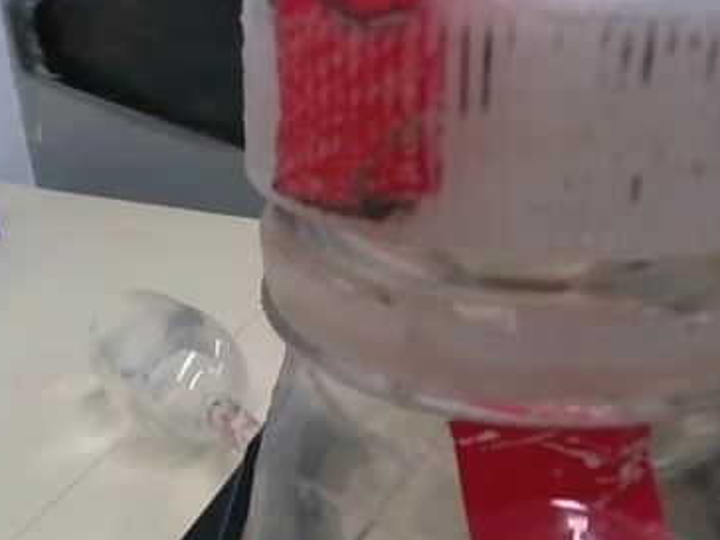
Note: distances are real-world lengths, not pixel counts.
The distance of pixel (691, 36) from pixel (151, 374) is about 34 centimetres.
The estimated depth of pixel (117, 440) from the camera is 41 centimetres.
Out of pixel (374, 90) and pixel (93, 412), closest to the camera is pixel (374, 90).
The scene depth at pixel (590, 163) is 6 centimetres.
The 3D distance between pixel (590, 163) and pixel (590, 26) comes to 1 centimetre.
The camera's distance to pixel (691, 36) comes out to 6 centimetres.
